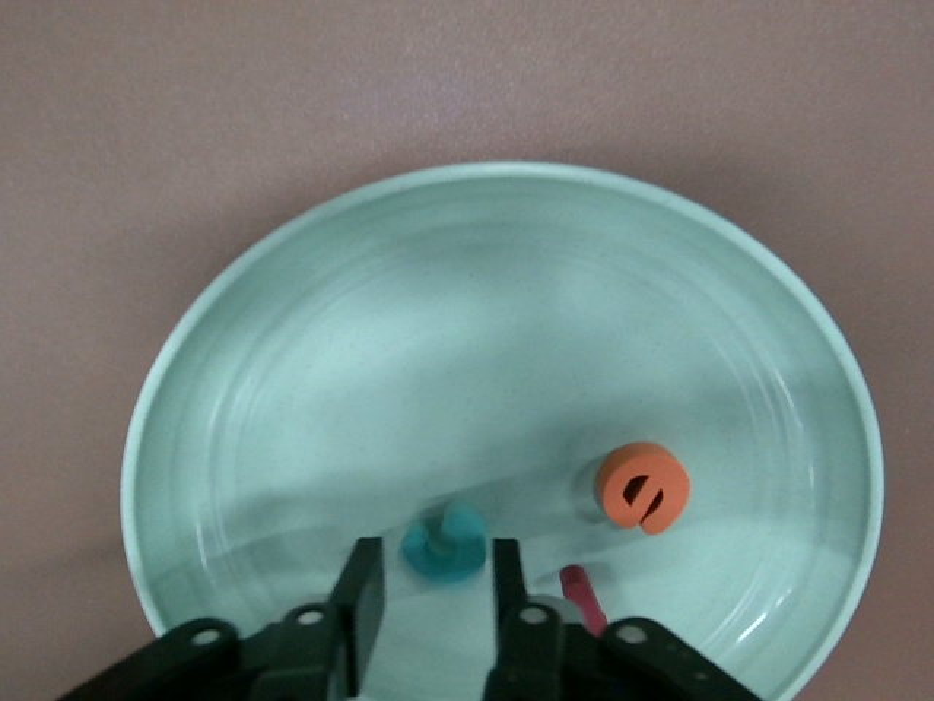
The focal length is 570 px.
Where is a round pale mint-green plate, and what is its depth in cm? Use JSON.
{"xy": [456, 332], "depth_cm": 15.0}
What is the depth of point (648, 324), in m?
0.149
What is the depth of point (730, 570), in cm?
17.0
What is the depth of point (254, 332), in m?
0.139
